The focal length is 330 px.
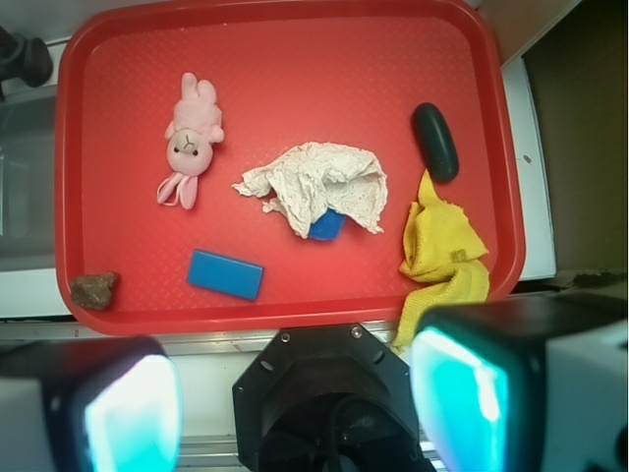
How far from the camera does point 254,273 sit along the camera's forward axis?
27.3 cm

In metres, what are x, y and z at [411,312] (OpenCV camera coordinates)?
(0.093, 0.059, 0.266)

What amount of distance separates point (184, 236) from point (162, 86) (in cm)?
14.3

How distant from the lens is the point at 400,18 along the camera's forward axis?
0.997 feet

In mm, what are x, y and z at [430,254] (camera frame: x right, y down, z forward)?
(111, 11, 269)

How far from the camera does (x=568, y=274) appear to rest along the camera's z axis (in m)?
0.287

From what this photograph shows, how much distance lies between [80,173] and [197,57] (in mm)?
153

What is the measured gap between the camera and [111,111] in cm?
29.2

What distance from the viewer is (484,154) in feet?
0.979

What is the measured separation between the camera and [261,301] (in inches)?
11.15

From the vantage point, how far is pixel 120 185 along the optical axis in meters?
0.288

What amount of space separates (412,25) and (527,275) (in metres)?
0.267

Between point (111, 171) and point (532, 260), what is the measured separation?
1.320ft

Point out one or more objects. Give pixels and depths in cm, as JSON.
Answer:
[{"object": "block", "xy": [225, 272], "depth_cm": 27.3}, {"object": "pink plush", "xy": [191, 139], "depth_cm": 26.0}, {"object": "brown rock", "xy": [93, 289], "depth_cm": 26.2}, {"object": "dark oval pebble", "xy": [435, 141], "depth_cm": 27.8}, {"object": "red tray", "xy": [296, 44], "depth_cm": 29.9}, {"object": "white crumpled cloth", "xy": [320, 182], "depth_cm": 25.1}]

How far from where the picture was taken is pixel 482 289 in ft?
0.890
